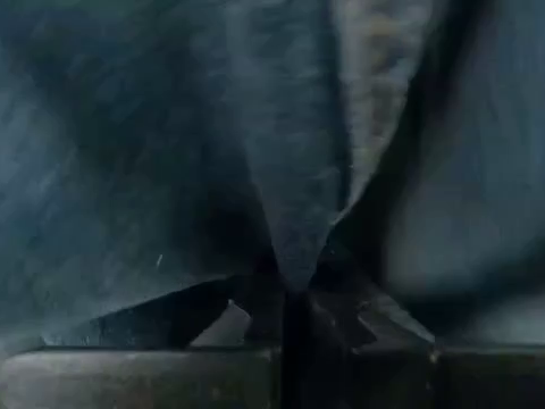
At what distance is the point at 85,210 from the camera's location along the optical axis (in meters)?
0.12

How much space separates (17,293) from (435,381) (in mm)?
128

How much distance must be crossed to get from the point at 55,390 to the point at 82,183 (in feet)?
0.31

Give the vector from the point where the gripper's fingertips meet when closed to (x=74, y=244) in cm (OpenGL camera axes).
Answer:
(-6.8, 0.7, -0.7)

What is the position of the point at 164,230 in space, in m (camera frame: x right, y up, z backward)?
(-0.035, -0.008, -0.115)

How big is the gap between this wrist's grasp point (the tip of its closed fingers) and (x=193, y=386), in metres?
0.08

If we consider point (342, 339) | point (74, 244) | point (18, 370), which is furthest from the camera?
point (74, 244)

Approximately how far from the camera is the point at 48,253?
11.6 centimetres

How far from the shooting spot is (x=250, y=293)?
7.6cm

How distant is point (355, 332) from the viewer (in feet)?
0.20

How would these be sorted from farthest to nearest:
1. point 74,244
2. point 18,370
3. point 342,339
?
point 74,244, point 342,339, point 18,370

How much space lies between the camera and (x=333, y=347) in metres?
0.06

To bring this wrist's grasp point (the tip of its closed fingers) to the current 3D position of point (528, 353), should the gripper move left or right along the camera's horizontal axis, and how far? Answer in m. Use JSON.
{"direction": "right", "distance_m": 0.022}

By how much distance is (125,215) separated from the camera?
0.12m

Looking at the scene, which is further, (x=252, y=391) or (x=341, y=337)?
(x=341, y=337)

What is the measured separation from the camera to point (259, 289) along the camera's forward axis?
7.8 centimetres

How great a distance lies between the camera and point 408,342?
0.06m

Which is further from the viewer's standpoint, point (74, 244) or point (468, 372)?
point (74, 244)

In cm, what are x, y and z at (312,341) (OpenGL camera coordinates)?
(0.8, -2.7, -7.4)

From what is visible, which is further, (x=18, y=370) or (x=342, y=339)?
(x=342, y=339)

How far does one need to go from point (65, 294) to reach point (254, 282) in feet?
0.24

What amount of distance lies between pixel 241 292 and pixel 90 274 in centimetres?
6.7

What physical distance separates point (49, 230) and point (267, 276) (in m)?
0.08

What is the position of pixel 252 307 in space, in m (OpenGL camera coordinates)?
(-0.004, -0.020, -0.070)

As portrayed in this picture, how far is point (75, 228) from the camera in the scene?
11.7 centimetres
